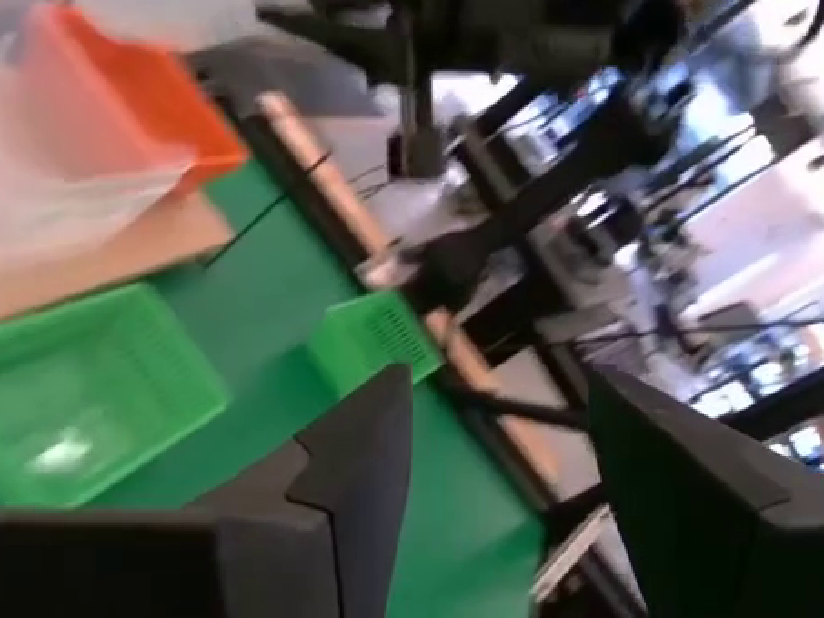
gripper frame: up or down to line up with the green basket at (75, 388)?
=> Down
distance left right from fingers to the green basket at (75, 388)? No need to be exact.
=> Left by 27 centimetres
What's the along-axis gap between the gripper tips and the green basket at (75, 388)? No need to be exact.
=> 26 centimetres
